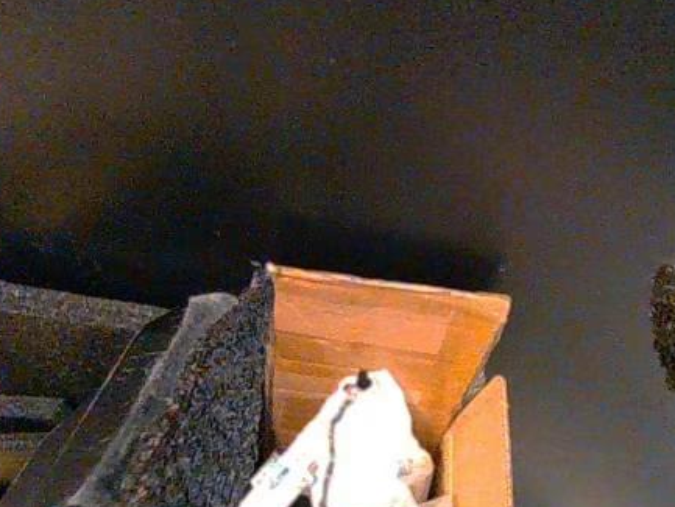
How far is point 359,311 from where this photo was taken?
381 mm

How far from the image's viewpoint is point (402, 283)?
398mm

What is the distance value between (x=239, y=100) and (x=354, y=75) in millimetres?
57

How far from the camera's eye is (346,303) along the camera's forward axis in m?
0.38

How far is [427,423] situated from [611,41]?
31.8cm

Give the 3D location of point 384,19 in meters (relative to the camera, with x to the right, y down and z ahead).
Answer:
(0.020, -0.097, 0.259)

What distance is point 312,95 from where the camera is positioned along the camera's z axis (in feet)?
0.96

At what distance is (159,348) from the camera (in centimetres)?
7.8

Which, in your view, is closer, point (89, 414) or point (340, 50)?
point (89, 414)

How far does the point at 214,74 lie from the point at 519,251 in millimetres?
194

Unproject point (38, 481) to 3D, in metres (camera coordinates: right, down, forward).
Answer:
(-0.029, 0.022, 0.065)

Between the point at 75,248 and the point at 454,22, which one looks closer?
the point at 454,22

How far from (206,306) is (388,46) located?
0.21 meters

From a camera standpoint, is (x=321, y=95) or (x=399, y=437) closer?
(x=321, y=95)

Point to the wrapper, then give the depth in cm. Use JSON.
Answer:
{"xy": [346, 504], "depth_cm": 38.6}

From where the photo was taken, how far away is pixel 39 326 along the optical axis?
427 millimetres

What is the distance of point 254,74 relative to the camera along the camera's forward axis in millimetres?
288

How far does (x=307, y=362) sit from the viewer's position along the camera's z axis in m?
0.43
